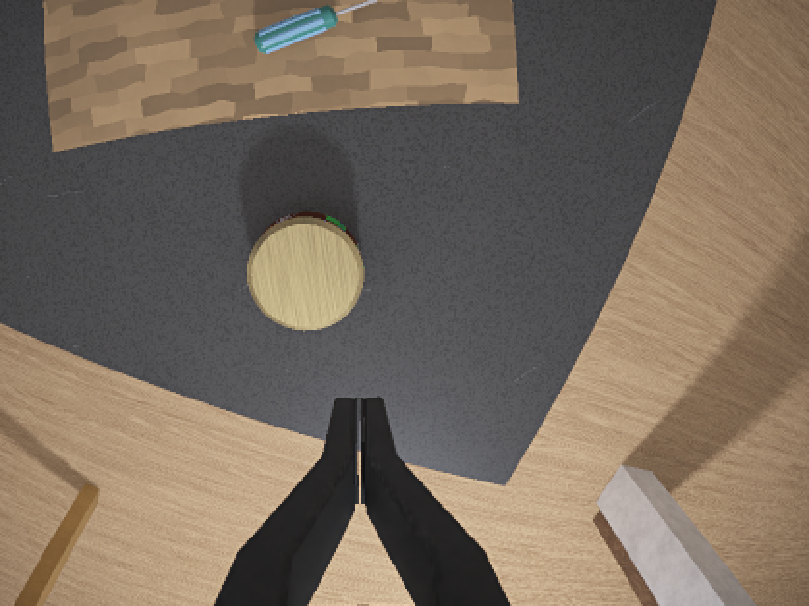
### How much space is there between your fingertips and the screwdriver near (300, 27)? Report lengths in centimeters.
29.0 centimetres

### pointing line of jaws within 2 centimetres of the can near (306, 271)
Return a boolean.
false

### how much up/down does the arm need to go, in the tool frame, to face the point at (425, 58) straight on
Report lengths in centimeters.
up by 13.3 centimetres

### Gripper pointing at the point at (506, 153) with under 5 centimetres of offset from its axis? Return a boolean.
false

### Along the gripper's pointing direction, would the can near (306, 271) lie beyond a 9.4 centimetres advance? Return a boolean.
true

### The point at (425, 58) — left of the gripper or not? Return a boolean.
false

